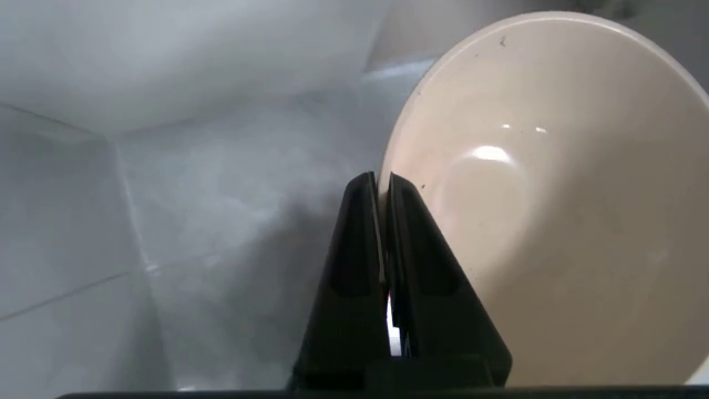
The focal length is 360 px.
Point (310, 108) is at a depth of 686 millimetres.
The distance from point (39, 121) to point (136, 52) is 193 millimetres.
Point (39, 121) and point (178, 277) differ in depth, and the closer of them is point (39, 121).
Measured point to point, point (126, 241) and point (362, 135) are 456 millimetres apart.
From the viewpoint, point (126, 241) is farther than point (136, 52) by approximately 269 millimetres.
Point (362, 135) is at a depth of 701 millimetres.
